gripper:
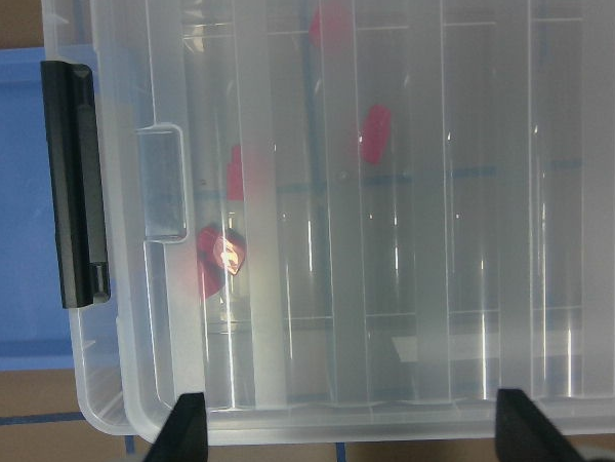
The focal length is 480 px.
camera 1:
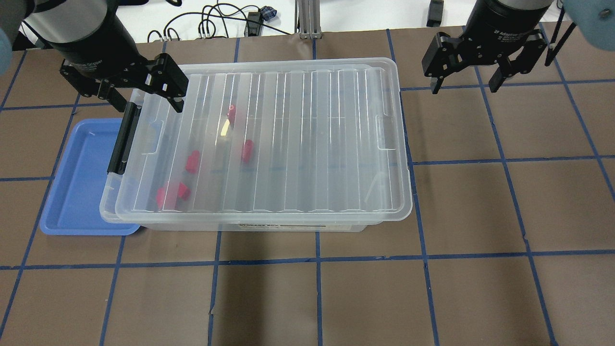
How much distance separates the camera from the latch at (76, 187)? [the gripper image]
The latch at (76, 187) sits about 33.9 cm away.
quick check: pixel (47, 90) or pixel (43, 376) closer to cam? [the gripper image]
Pixel (47, 90) sits closer.
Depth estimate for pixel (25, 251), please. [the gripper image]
It's about 51.8 cm away.
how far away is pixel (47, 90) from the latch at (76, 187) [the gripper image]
It's about 6.8 cm.
